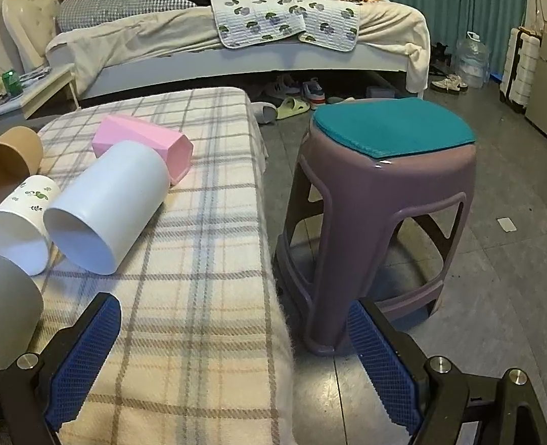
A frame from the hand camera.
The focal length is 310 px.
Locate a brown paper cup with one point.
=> 5,170
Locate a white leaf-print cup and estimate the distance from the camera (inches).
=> 20,221, 7.5 inches
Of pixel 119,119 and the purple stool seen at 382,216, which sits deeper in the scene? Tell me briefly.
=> The more distant is the purple stool seen at 382,216.
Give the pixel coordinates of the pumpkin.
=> I can't spot any pumpkin.
